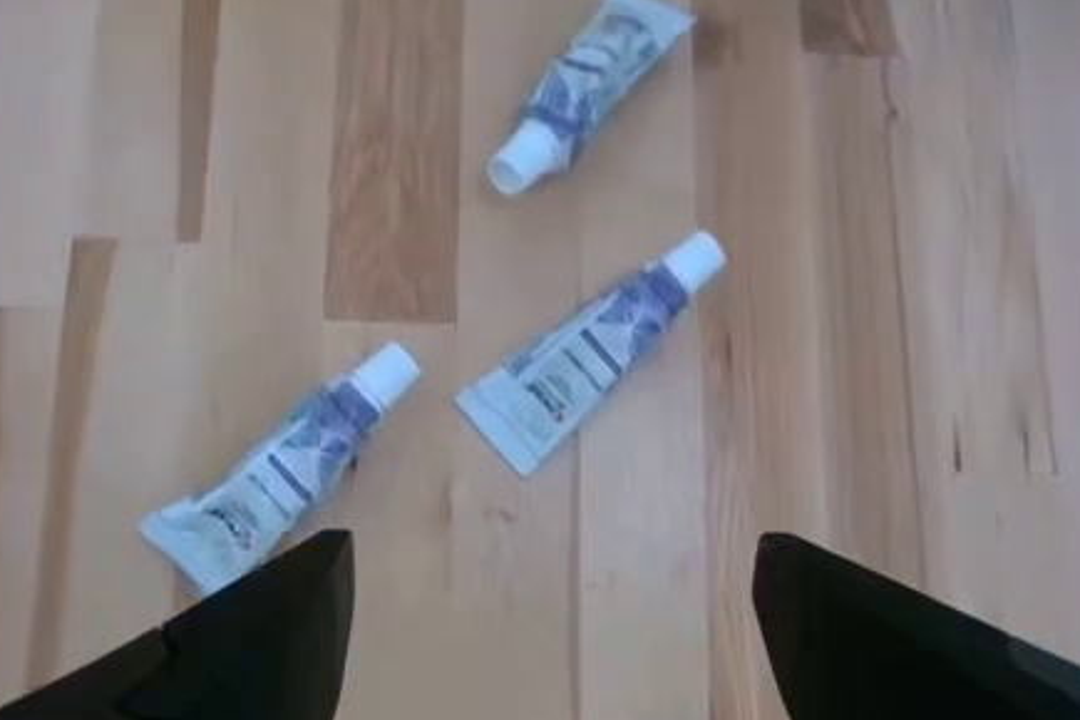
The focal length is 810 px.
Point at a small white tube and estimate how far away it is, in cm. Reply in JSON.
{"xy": [636, 26], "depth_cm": 28.9}
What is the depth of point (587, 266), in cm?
29.0
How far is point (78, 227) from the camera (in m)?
0.279
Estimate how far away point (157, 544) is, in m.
0.255
